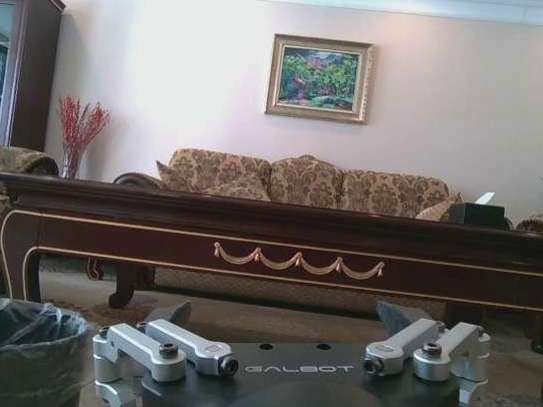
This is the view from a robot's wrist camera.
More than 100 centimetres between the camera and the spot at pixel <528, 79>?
Yes.
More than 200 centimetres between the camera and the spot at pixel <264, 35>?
Yes.
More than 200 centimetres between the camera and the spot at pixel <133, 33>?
Yes.
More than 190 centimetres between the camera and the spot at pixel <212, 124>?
Yes.
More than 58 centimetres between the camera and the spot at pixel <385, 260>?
Yes.
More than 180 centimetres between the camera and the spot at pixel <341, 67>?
Yes.
